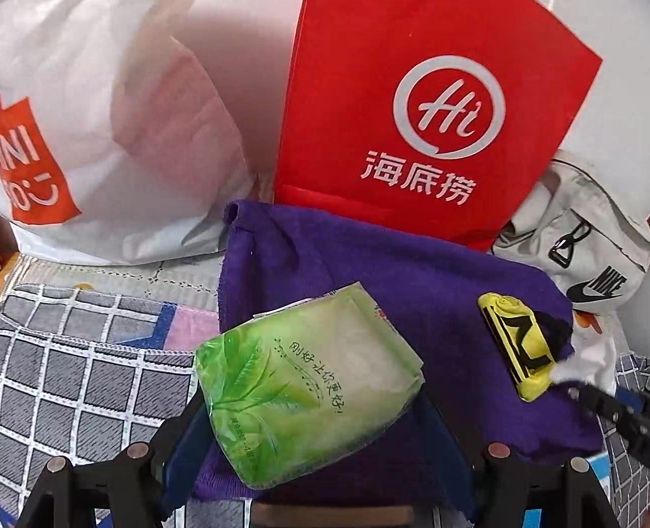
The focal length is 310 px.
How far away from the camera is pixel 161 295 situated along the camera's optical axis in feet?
0.707

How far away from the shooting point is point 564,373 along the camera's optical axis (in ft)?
0.514

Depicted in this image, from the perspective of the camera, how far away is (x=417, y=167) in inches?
9.02

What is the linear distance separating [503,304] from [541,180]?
0.487 feet

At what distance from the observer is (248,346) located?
0.100m

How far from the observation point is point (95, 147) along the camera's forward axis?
116 millimetres

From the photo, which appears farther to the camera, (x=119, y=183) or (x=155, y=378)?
(x=155, y=378)

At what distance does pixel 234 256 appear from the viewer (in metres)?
0.213

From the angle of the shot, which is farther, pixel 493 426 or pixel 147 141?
pixel 493 426

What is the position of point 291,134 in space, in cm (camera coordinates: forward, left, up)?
(21.7, 2.5, 9.9)

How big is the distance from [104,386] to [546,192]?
440 mm

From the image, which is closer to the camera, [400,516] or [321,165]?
[400,516]

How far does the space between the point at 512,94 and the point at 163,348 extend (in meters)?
0.313

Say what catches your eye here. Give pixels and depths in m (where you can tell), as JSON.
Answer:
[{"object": "grid-patterned grey bedspread", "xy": [46, 370]}, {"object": "crumpled purple fleece cloth", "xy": [423, 281], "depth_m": 0.278}]

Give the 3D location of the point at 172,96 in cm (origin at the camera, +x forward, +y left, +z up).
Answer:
(14.1, 8.4, 9.9)

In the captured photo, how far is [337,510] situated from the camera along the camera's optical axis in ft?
0.336

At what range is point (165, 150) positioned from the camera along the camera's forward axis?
155mm

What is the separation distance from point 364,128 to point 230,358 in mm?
182
